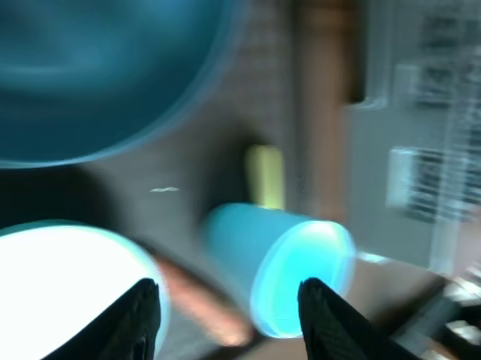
1. Along the gripper's forward direction, how far do the fingertips have left to the light blue cup @ <275, 248>, in centimeters?
~7.7 centimetres
2. Is the light blue cup @ <275, 248> on the gripper's right or left side?
right
